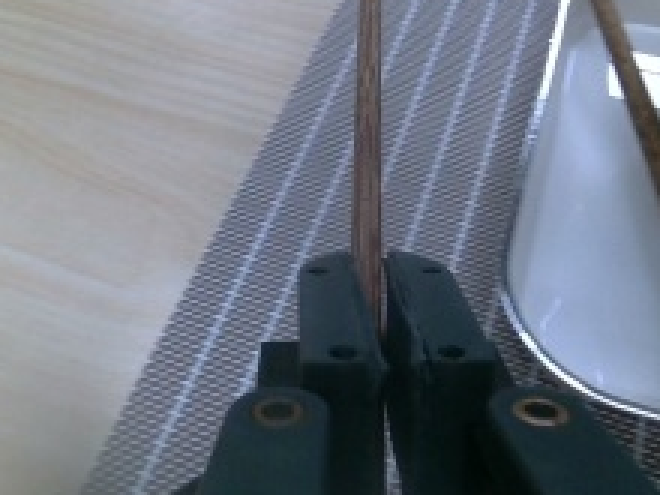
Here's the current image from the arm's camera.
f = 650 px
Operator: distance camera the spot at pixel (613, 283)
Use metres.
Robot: Approximately 0.165m
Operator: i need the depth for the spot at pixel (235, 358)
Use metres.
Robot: Approximately 0.157m
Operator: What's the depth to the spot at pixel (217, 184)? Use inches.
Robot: Approximately 7.4in
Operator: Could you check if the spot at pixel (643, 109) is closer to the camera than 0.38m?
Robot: Yes
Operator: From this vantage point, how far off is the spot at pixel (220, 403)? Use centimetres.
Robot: Approximately 15.1cm
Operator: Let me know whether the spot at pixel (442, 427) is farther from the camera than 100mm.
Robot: No
